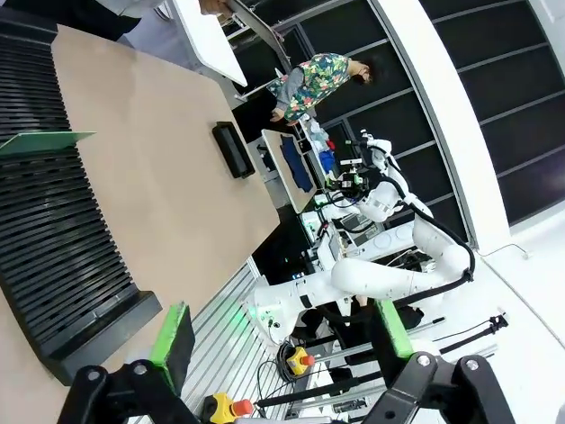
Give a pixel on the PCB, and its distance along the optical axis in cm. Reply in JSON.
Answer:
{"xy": [42, 142], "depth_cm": 29.2}

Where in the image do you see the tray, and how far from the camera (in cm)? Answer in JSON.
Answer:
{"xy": [232, 149], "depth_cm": 100.3}

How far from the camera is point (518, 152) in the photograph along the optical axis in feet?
13.97

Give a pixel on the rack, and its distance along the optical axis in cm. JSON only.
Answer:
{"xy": [49, 231], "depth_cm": 29.8}

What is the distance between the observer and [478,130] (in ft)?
13.68

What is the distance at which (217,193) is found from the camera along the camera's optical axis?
31.95 inches

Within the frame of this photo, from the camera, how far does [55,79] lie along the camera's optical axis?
0.37 meters

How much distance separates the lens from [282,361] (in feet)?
3.49

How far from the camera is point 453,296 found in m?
3.86

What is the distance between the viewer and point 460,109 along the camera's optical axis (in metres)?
4.16

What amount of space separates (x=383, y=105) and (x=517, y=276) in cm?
311.3

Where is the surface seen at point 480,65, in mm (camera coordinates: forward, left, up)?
(4116, -3124, 2333)

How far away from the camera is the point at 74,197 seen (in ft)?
1.15

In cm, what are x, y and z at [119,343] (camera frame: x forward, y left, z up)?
(31.1, 18.2, -14.5)

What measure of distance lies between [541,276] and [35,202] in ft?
14.86

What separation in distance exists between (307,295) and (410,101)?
4.41 m

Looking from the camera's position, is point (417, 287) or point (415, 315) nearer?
point (417, 287)

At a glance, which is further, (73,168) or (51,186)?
(73,168)

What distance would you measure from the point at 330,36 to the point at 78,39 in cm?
484.7

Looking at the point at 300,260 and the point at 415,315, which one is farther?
the point at 415,315
